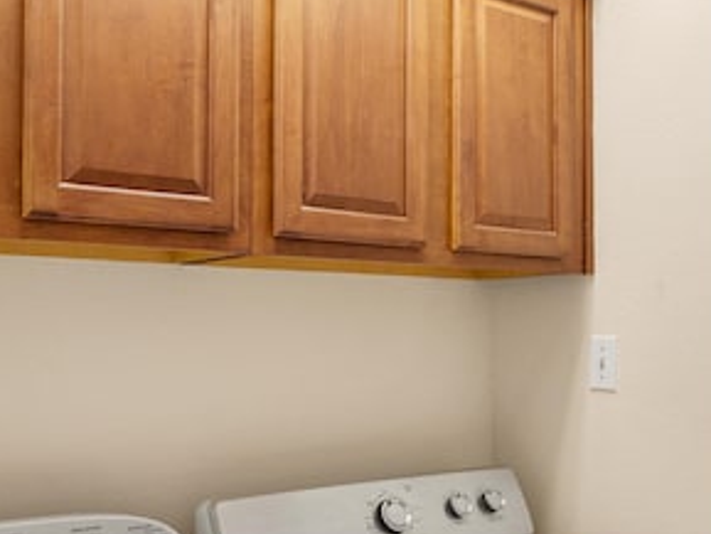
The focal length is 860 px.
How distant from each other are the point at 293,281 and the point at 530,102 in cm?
69

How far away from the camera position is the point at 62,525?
62.1 inches

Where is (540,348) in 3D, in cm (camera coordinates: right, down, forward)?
(49, 22, 223)

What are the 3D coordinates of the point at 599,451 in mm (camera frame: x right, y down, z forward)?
(595, 450, 2041)

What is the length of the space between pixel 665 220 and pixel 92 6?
1.26m

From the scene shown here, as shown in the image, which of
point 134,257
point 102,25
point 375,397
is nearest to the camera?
point 102,25

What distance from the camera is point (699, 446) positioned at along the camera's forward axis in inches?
71.6

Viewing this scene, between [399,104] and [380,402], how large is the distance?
2.50 ft

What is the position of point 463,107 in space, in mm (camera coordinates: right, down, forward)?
(236, -341, 1887)

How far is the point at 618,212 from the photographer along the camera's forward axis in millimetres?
2040

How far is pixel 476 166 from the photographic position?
74.5 inches

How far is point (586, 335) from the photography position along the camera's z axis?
2.11 meters

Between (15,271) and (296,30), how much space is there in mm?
720

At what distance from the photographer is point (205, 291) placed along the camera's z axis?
1.93 meters

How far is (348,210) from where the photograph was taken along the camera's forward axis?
1723 millimetres

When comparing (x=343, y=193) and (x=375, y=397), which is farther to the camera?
(x=375, y=397)

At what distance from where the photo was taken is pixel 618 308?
2026mm

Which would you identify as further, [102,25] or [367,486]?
[367,486]

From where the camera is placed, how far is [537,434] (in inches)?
87.6

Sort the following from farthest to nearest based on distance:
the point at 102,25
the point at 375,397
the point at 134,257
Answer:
the point at 375,397 > the point at 134,257 > the point at 102,25

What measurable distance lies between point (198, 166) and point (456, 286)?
990 mm

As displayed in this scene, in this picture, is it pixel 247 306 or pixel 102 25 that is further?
pixel 247 306

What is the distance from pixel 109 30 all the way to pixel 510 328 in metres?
1.32
